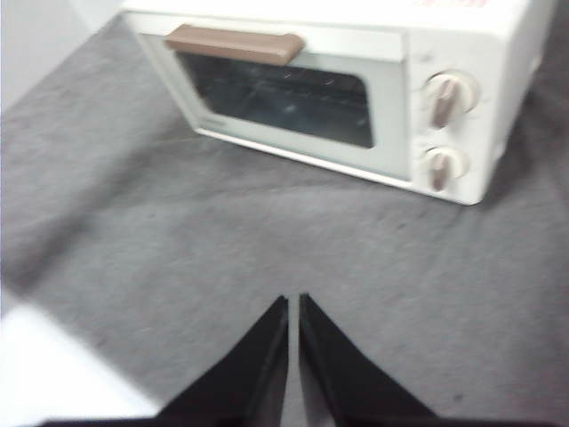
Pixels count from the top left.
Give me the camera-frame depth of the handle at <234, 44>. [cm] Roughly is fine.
Around 34 cm.
